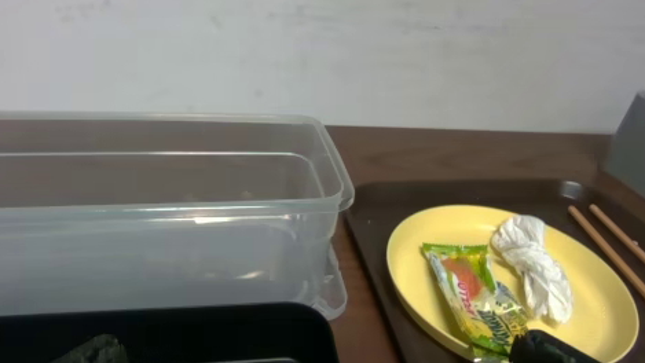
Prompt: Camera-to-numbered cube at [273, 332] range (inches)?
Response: not in frame

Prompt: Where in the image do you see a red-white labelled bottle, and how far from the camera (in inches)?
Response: not in frame

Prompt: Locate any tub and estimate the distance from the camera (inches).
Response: [107, 213], 9.5 in

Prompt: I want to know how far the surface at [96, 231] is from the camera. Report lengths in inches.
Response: 9.6

